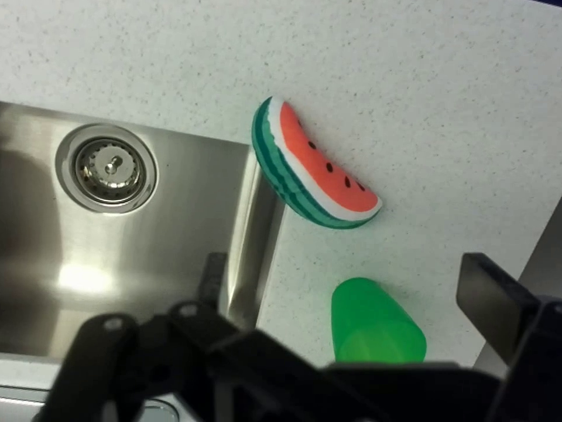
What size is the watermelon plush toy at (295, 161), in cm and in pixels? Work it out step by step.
True size ≈ 12.0 cm
Opposite edges: (254, 119), (357, 226)
Apparent size = √((357 - 254)² + (226 - 119)²) = 149 px
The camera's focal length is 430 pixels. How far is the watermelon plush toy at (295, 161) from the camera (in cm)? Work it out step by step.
Distance = focal length × true size / apparent size = 430 × 12.0 / 149 = 34.6 cm
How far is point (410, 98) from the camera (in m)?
0.35
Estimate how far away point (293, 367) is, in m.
0.09
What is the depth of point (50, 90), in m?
0.33
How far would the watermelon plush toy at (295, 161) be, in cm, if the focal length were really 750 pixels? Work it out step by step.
Distance = focal length × true size / apparent size = 750 × 12.0 / 149 = 60.4 cm
